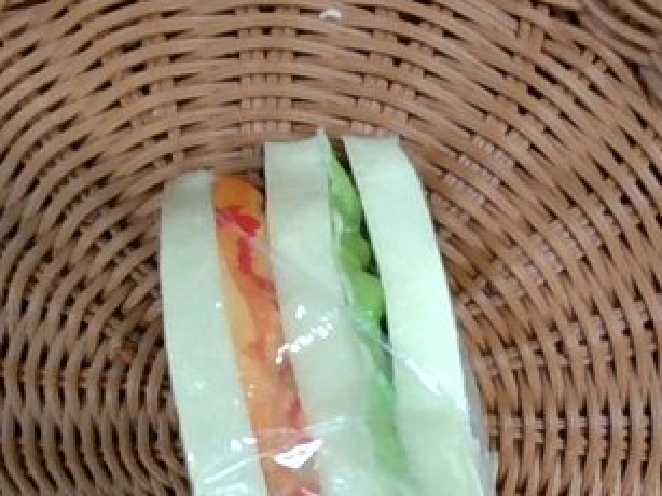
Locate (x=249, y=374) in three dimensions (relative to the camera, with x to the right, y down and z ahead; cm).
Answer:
(-1.3, 2.1, 13.8)

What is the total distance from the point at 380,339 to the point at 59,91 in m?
0.100

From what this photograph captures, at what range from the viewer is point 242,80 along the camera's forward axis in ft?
0.628

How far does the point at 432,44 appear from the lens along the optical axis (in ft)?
0.600

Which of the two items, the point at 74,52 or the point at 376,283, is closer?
the point at 376,283

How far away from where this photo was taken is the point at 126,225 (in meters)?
0.201

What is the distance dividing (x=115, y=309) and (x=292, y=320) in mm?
76

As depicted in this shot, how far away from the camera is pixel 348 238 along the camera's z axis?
0.150 metres

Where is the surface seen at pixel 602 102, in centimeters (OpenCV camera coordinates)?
(5.8, -3.1, 17.8)

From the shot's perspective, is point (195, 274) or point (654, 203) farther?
point (654, 203)

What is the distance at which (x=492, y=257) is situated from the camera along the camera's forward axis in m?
0.187

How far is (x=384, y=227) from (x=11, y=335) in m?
0.103

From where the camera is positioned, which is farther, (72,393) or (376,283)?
(72,393)

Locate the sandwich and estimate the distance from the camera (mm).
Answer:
(322, 432), 132 mm

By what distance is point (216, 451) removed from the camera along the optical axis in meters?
0.135

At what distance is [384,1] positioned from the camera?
18.3 centimetres

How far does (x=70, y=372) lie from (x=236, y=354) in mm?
80

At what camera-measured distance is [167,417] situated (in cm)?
20.2
